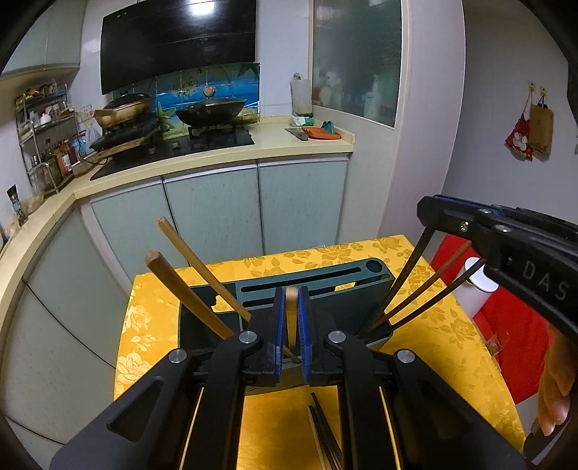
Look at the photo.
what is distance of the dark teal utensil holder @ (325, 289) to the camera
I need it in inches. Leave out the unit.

7.9

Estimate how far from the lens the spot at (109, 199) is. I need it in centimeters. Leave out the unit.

65.4

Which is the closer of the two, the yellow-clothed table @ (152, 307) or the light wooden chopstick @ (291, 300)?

light wooden chopstick

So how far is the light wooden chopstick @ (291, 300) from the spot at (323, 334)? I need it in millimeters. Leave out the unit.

34

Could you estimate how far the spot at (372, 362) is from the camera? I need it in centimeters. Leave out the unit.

6.4

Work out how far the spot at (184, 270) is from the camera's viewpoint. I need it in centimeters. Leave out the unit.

42.6

